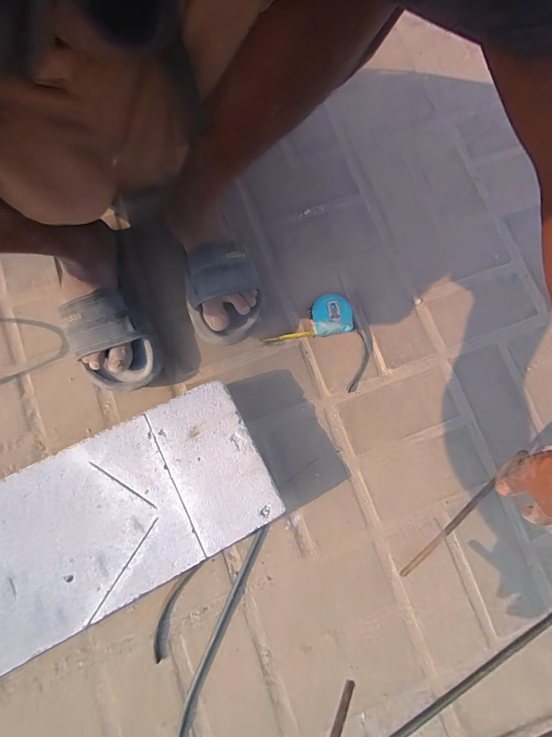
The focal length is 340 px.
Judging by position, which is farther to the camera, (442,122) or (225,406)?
(442,122)

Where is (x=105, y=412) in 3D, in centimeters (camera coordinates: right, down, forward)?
(-26.2, 6.8, 52.1)

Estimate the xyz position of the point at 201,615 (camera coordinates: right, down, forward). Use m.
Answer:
(-0.105, 0.345, 0.474)

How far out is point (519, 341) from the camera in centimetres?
57.7

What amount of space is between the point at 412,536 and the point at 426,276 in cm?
42.5

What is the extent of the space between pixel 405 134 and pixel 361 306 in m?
0.361

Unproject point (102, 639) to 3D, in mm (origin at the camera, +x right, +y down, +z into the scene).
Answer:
(-236, 367, 459)

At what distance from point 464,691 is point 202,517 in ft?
1.442

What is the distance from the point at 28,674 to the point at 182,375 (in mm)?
441

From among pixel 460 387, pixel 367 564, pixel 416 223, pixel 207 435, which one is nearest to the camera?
pixel 207 435

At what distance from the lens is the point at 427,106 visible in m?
0.648

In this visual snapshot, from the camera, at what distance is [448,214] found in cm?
62.4

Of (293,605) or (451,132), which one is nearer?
(293,605)

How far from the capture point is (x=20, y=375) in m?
0.516

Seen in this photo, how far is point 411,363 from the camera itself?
564 millimetres

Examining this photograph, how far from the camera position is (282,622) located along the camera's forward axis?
478 millimetres

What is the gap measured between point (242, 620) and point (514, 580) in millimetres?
400

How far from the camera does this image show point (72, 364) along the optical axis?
526 millimetres

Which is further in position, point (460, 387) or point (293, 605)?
point (460, 387)

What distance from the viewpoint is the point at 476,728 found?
18.00 inches

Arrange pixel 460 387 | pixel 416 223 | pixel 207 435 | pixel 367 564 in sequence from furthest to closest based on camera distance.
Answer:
pixel 416 223 > pixel 460 387 > pixel 367 564 > pixel 207 435

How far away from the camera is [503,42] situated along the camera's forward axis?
0.153m

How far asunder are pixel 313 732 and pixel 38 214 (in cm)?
69.9
